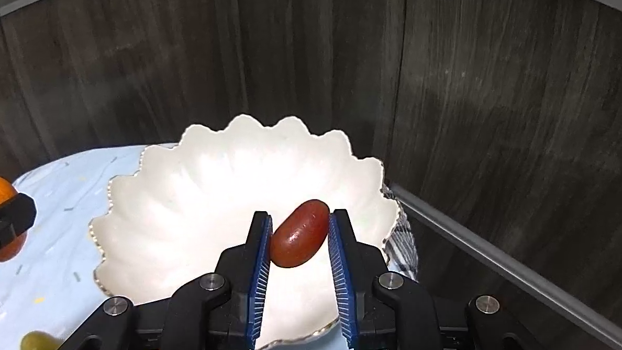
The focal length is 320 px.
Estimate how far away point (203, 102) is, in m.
0.655
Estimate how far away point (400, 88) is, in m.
0.377
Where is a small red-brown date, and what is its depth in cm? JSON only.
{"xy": [298, 238], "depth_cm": 10.5}
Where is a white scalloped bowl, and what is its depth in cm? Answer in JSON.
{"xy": [190, 200], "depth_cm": 36.0}
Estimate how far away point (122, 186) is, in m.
0.305
